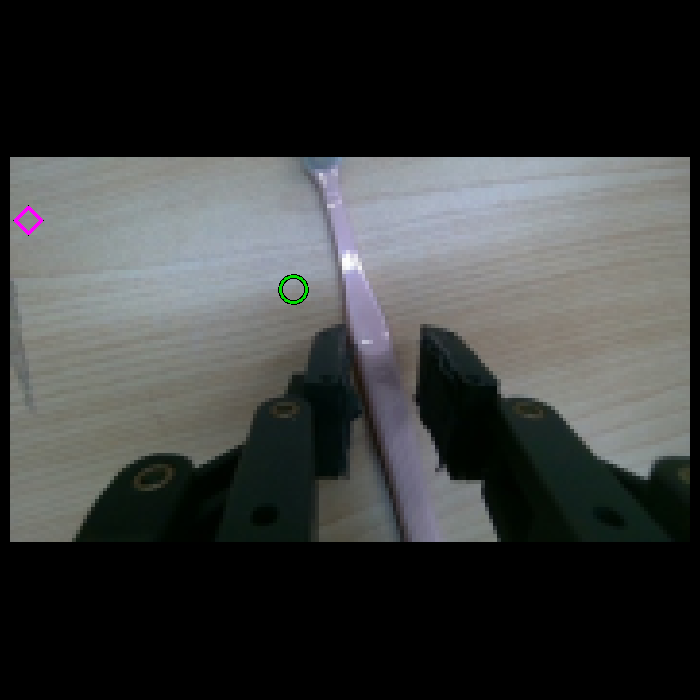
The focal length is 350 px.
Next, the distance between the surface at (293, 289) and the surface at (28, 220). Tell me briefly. 7.9 centimetres
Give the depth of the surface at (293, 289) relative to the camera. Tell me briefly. 11.2 centimetres from the camera.
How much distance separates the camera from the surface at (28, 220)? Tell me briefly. Looks like 10.1 centimetres.
